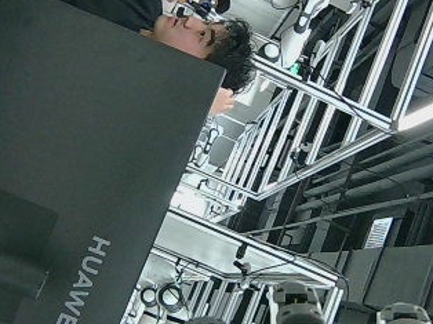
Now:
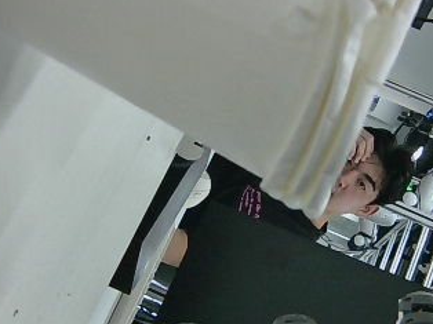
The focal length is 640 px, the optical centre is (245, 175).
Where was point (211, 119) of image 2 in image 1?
out of view
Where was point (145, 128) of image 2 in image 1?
out of view
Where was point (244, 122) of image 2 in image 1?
out of view
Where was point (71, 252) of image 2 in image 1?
out of view
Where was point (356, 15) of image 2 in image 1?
out of view
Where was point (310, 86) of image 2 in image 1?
out of view
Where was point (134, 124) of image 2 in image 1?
out of view
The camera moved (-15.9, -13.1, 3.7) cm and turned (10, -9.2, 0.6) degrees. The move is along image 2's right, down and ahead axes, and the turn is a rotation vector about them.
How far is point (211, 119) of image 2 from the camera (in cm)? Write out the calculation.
Match in image 1: out of view, so can't triangulate
Estimated depth ~ 16.7 cm
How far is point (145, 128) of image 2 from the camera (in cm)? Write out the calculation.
Match in image 1: out of view, so can't triangulate
Estimated depth ~ 41.7 cm
